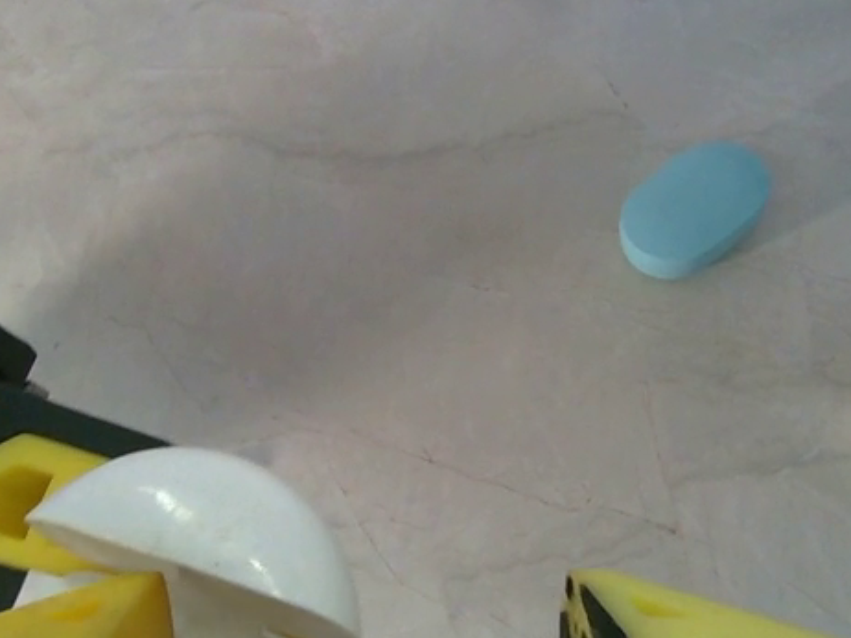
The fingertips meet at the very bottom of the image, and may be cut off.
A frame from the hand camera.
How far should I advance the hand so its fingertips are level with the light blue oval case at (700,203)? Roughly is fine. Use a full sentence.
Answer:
For the fingertips to be even with the light blue oval case at (700,203), the arm must advance 8 inches.
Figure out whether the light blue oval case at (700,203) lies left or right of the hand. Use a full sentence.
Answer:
To line up with the light blue oval case at (700,203), the gripper must shift right.
